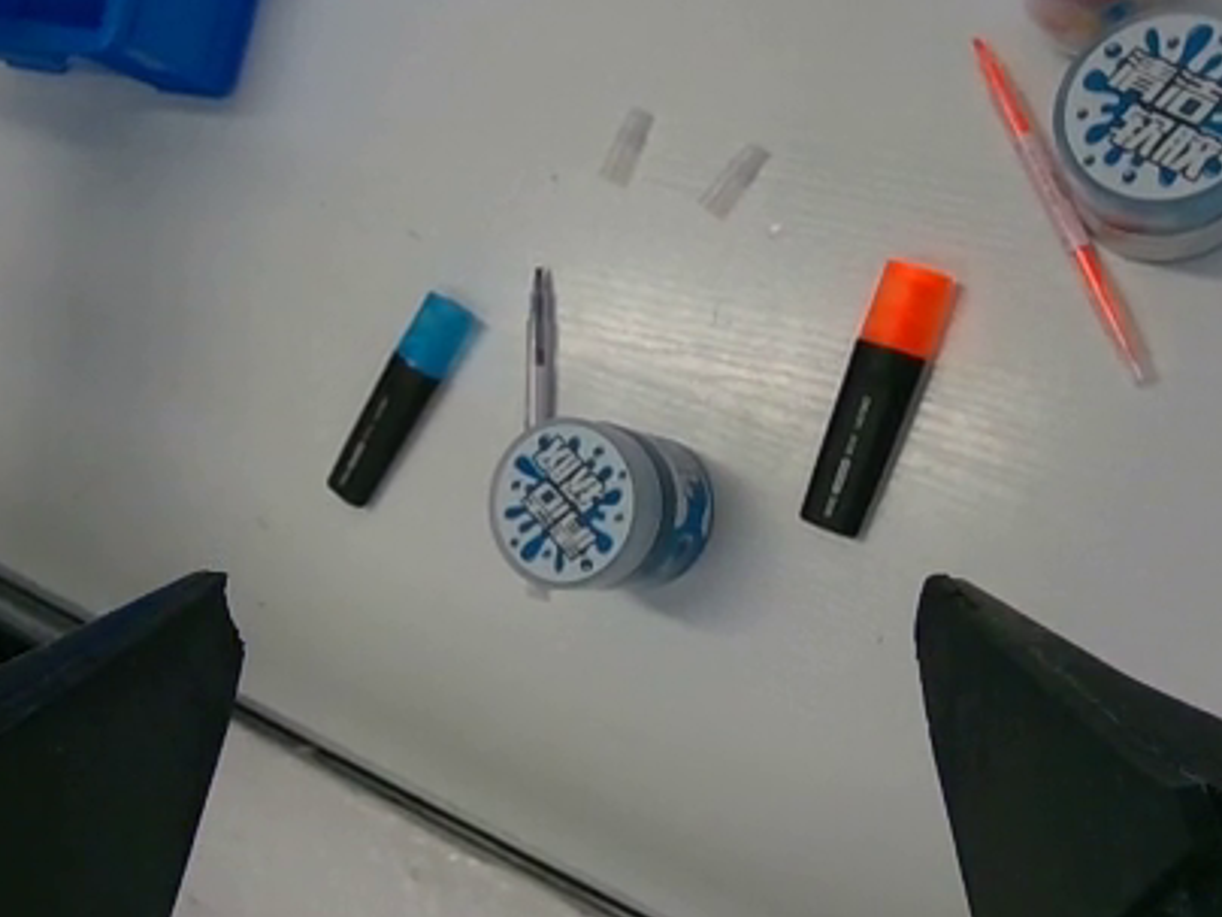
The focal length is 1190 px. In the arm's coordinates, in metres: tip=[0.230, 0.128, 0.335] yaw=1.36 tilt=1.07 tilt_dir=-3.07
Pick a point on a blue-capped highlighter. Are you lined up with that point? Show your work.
Blue-capped highlighter: at (428, 352)
Spot straight below the gripper: (1000, 603)
Offset right in the picture: about -0.242 m
Offset up in the picture: about 0.111 m
Picture right, in the arm's axes = (cos(yaw), sin(yaw)) = (cos(1.36), sin(1.36)) = (0.209, 0.978)
Picture up, in the arm's axes = (-sin(yaw), cos(yaw)) = (-0.978, 0.209)
Move = offset right * picture right + offset up * picture up = -0.242 * (0.209, 0.978) + 0.111 * (-0.978, 0.209) = (-0.159, -0.213) m
New position = tip + move = (0.230, 0.128) + (-0.159, -0.213) = (0.071, -0.085) m
Distance to move = sqrt((-0.159)^2 + (-0.213)^2) = 0.266 m
Lined up (within 0.02 m)? 0.266 >= 0.02, so no
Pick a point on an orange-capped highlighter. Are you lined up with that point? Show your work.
Orange-capped highlighter: at (911, 304)
Spot straight below the gripper: (1000, 603)
Offset right in the picture: about -0.025 m
Offset up in the picture: about 0.110 m
Picture right, in the arm's axes = (cos(yaw), sin(yaw)) = (cos(1.36), sin(1.36)) = (0.209, 0.978)
Picture up, in the arm's axes = (-sin(yaw), cos(yaw)) = (-0.978, 0.209)
Move = offset right * picture right + offset up * picture up = -0.025 * (0.209, 0.978) + 0.110 * (-0.978, 0.209) = (-0.113, -0.001) m
New position = tip + move = (0.230, 0.128) + (-0.113, -0.001) = (0.117, 0.127) m
Distance to move = sqrt((-0.113)^2 + (-0.001)^2) = 0.113 m
Lined up (within 0.02 m)? 0.113 >= 0.02, so no
